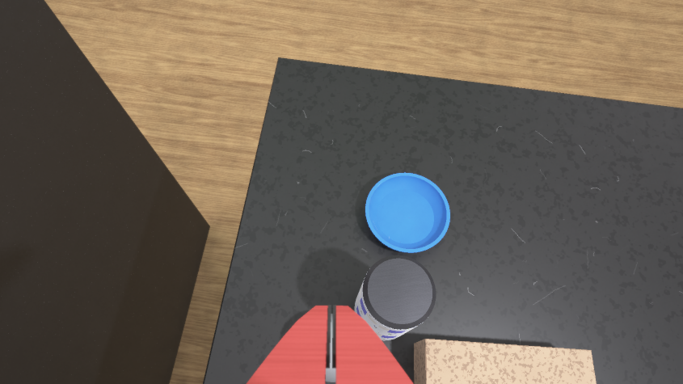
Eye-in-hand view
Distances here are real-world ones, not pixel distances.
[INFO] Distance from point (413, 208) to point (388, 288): 6.9 inches
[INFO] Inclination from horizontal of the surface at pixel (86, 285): 90 degrees
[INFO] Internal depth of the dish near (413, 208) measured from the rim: 0.7 inches
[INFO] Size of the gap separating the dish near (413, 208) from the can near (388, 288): 1.3 inches
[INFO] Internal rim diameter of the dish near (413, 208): 3.7 inches
